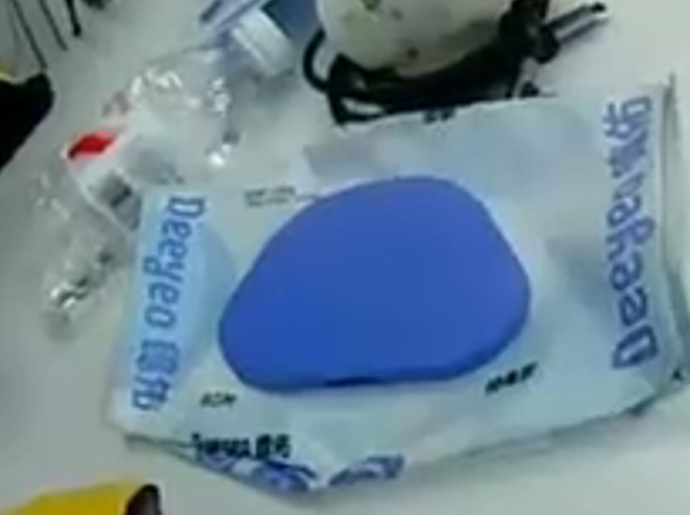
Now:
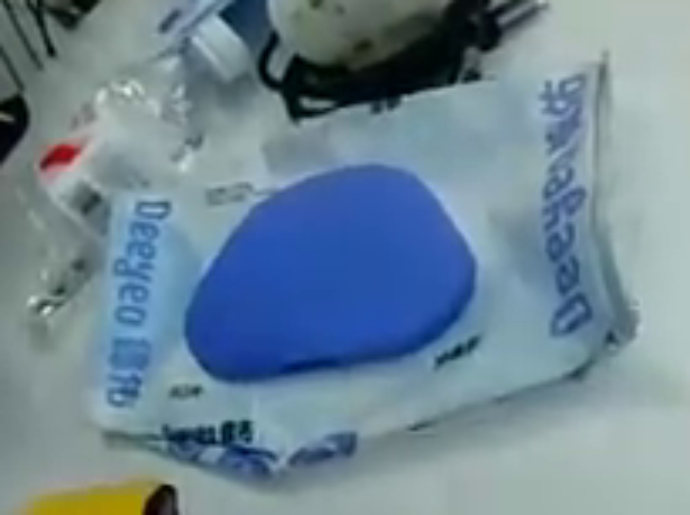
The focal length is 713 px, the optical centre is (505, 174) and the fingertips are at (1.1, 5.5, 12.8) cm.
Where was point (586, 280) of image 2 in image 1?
[654, 314]
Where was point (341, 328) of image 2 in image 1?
[388, 345]
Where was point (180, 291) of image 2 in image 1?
[213, 294]
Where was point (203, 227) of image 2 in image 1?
[240, 229]
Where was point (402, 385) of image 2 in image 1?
[452, 409]
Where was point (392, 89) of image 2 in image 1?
[445, 99]
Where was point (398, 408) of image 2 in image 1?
[449, 433]
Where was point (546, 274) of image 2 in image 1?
[610, 304]
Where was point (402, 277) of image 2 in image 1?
[453, 296]
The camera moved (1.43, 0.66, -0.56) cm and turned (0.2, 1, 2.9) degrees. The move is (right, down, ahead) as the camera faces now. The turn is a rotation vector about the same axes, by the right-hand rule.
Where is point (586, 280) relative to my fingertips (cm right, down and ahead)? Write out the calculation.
Match in image 1: (654, 314)
Lens distortion: small
Corrected for the turn = (654, 314) rotated by (-0.2, -1, -2.9) degrees = (648, 309)
Shift in x = 648 - 586 = 62 px
Pixels from centre = 648 - 505 = 143 px
Depth = (focal length × move right - pixels from centre × move ahead) / shift = (713 × 1.43 - 143 × (-0.56)) / 62 = (1019.59 - (-80.08)) / 62 = 1099.67 / 62 = 17.7 cm
Right of the camera = (x - centre x) × depth / focal length = (586 - 505) × 17.7 / 713 = 2.0 cm
Down from the camera = (y - centre y) × depth / focal length = (280 - 174) × 17.7 / 713 = 2.6 cm
Offset = (right, down, depth) - fingertips = (2.0, 2.6, 17.7) - (1.1, 5.5, 12.8) = (0.9, -2.9, 4.9) cm
Between the fingers? no
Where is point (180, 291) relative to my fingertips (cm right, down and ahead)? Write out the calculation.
Match in image 1: (213, 294)
Lens distortion: too large to triangulate
Estimated depth ≈ 25.0 cm
Right of the camera ≈ -12.5 cm
Down from the camera ≈ 4.5 cm
Offset = (right, down, depth) - fingertips = (-12.5, 4.5, 25.0) - (1.1, 5.5, 12.8) = (-13.6, -1.0, 12.2) cm
Between the fingers? no
